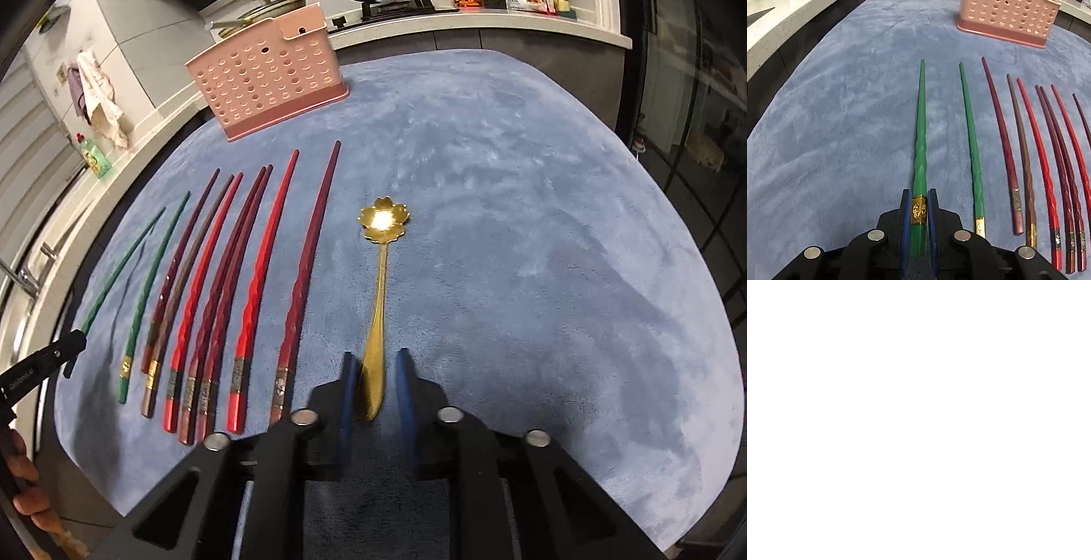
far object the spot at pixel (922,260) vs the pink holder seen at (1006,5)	the pink holder seen at (1006,5)
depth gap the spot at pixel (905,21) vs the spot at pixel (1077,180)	17.1 cm
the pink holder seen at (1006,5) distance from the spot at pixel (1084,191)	30.5 cm
